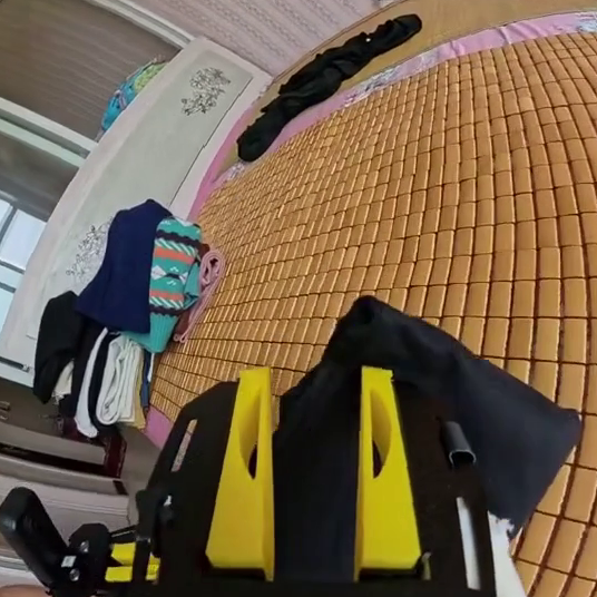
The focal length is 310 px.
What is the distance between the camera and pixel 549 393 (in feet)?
0.60

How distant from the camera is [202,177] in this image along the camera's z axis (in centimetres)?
132.6

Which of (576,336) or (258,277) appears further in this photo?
(258,277)

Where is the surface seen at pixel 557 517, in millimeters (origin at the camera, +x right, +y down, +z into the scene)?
(184, 141, 133)

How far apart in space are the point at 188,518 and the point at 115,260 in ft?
2.49

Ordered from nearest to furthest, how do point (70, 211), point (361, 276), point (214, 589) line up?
1. point (214, 589)
2. point (361, 276)
3. point (70, 211)

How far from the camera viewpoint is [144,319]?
65.2cm

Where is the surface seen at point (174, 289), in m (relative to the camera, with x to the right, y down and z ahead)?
(-0.270, -0.028, 0.661)

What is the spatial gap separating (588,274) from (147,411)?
3.097ft

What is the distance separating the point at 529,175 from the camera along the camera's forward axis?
285 mm

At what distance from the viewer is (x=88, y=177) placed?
1062 mm

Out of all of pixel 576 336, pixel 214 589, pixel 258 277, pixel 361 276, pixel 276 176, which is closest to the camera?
pixel 214 589

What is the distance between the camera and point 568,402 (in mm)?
169

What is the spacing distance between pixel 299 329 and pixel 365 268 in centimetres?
12.3

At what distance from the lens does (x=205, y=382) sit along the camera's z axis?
0.57 meters

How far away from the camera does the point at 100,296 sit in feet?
2.17

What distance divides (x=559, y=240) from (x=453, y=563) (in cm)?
30.9

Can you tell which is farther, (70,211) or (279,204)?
(70,211)

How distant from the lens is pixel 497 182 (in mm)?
314

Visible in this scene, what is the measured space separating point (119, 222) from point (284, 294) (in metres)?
0.49

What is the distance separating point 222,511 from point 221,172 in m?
1.37

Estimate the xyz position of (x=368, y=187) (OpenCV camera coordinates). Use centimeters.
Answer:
(10.8, -18.0, 48.6)
